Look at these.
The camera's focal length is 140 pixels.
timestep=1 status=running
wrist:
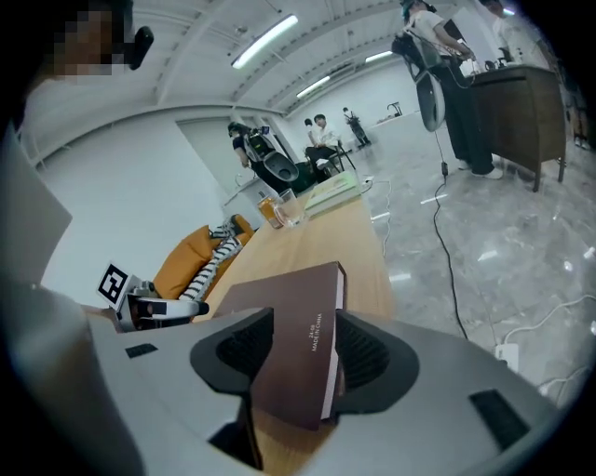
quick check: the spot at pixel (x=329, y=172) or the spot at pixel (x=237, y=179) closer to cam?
The spot at pixel (x=237, y=179)
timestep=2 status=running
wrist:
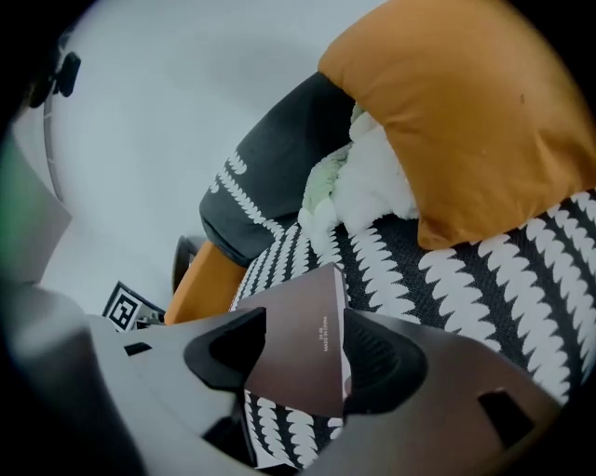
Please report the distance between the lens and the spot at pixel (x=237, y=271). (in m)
About 0.53m
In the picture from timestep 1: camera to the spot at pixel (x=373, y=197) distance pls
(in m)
About 1.26m
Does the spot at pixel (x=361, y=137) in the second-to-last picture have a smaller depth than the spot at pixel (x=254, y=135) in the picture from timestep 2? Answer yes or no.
No
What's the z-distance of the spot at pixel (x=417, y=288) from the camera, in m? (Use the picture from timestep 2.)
About 0.13m
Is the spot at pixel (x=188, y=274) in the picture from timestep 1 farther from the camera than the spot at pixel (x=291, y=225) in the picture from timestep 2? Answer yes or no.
Yes
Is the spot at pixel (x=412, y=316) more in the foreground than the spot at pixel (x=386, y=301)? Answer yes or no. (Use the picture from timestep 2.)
Yes
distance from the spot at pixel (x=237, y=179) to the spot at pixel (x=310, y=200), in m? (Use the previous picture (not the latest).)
About 2.33m
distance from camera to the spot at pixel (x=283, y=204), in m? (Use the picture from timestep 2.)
About 0.40m
